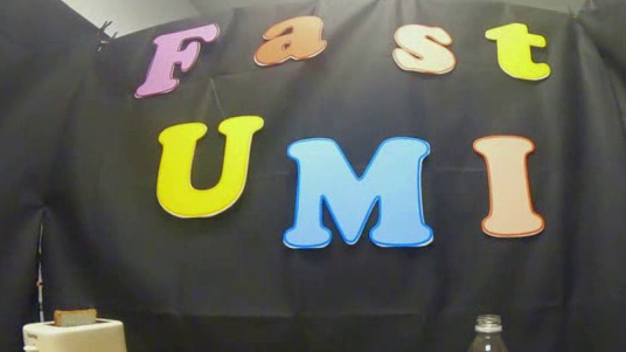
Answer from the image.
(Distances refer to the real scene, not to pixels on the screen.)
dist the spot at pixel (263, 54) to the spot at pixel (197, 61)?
about 10.2 in

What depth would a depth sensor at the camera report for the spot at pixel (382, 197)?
about 36.1 in

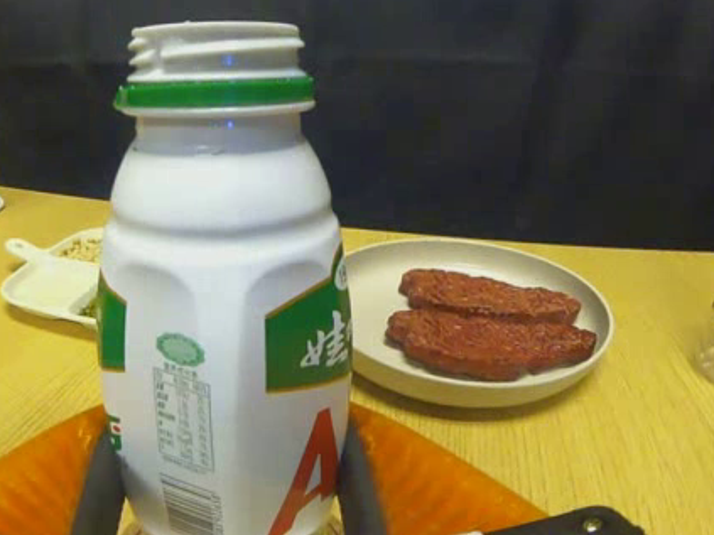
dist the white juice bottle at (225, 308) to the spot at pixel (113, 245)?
about 1.0 in

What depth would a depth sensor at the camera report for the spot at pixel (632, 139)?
about 27.4 in

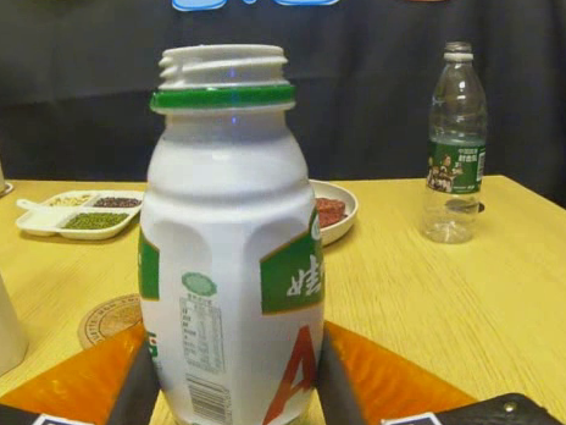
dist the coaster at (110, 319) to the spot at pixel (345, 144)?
about 27.0 in

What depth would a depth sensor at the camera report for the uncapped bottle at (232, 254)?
about 3.7 in

